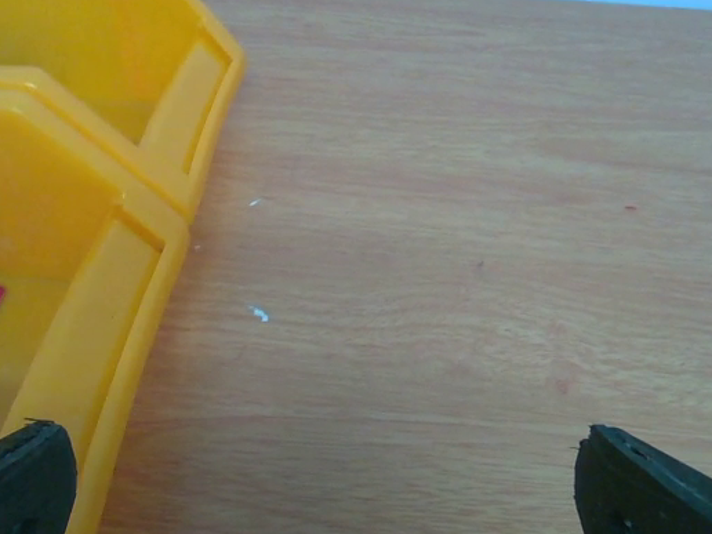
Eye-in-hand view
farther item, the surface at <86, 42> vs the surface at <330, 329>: the surface at <86, 42>
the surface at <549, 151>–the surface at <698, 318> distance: 10.8 centimetres
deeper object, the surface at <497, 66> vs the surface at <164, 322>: the surface at <497, 66>
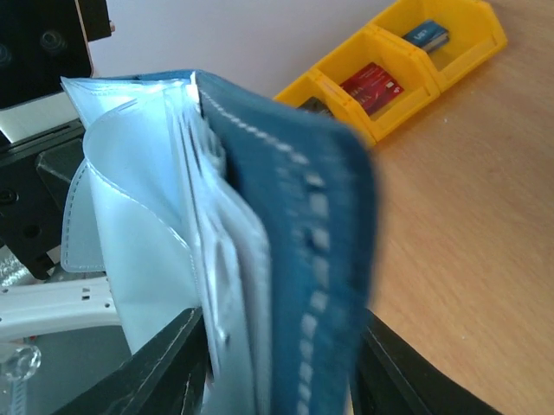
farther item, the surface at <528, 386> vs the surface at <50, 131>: the surface at <528, 386>
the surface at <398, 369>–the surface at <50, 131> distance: 16.0 centimetres
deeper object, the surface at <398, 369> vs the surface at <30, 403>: the surface at <30, 403>
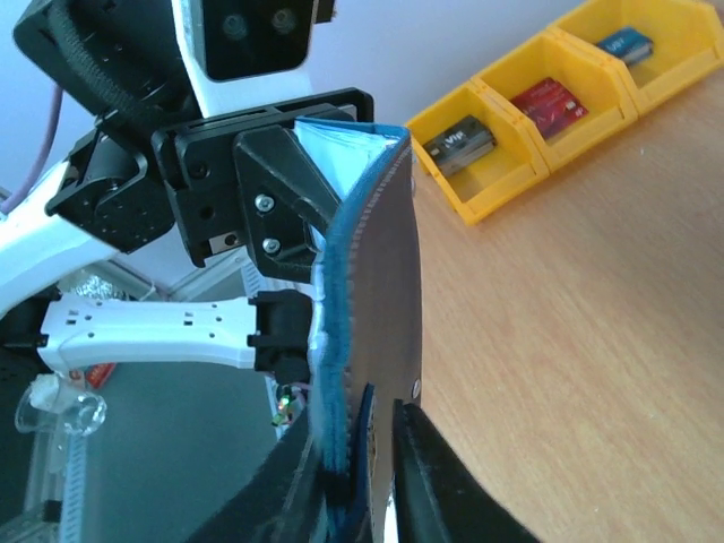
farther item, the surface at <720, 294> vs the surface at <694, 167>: the surface at <694, 167>
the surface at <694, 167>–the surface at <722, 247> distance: 10.6 centimetres
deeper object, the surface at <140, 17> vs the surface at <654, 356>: the surface at <654, 356>
